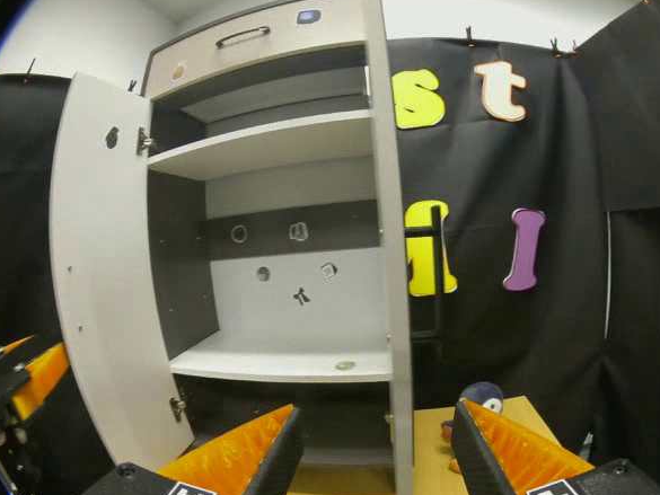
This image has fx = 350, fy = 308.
1. Camera-to-point <521, 204> range? Give it in millimeters. Format: JSON
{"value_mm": 1001}
2. Camera-to-point <550, 239> range? Give it in millimeters. Format: JSON
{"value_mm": 992}
3. Camera-to-point <471, 344> range? Give it in millimeters. Format: JSON
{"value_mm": 1053}
4. Camera-to-point <636, 256> range? Give it in millimeters. Format: JSON
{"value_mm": 780}
5. Camera-to-point <452, 88> range? Give it in millimeters. Format: JSON
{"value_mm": 1006}
6. Camera-to-point <526, 123> range? Give it in millimeters. Format: JSON
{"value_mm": 975}
7. What's the distance to point <159, 355> from the camera position? Give it in millimeters. Format: JSON
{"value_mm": 634}
8. Estimate how far point <636, 256> lies from point <471, 344> in the physical scene. Give it in millimeters. Format: JSON
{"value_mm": 715}
